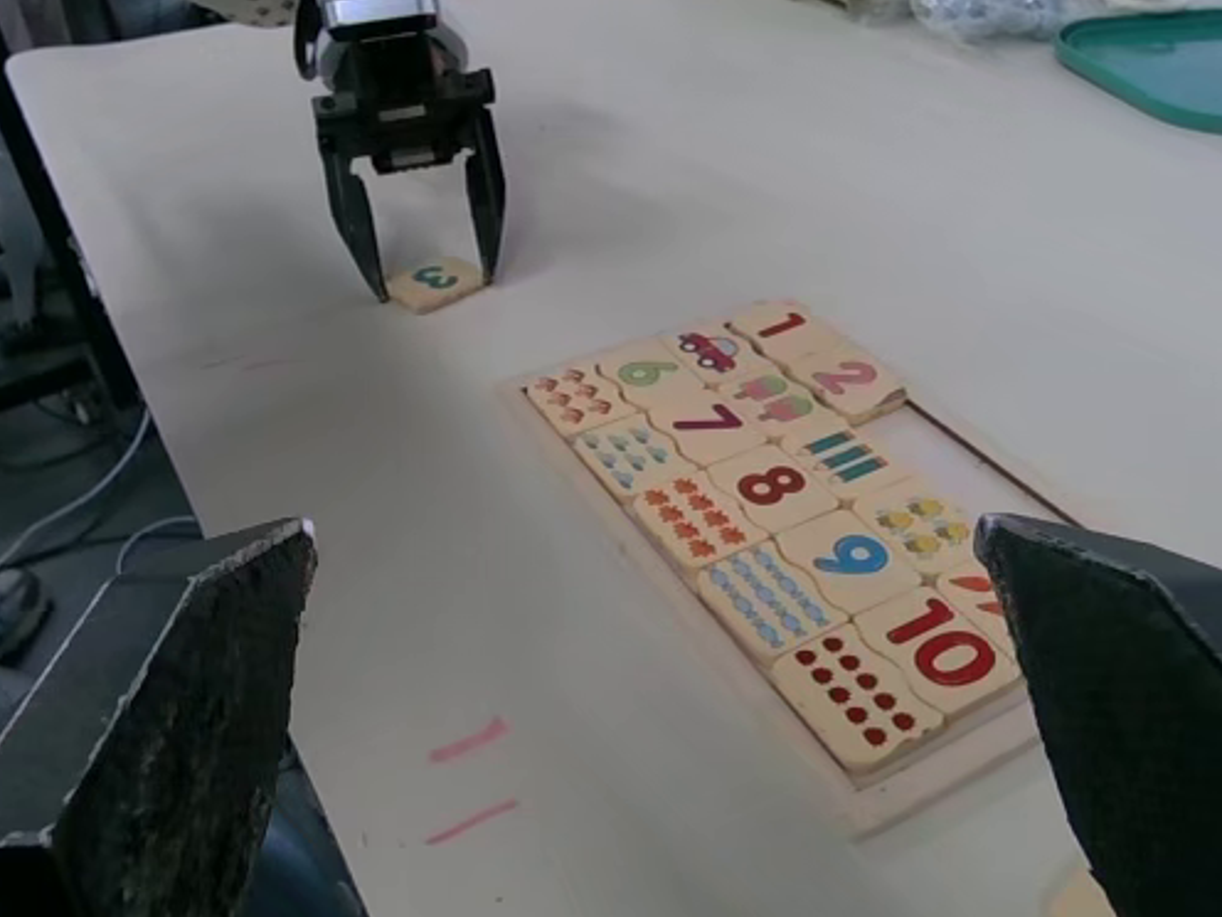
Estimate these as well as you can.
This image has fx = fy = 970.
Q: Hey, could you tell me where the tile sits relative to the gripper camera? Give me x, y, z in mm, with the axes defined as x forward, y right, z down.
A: (239, 75, 52)
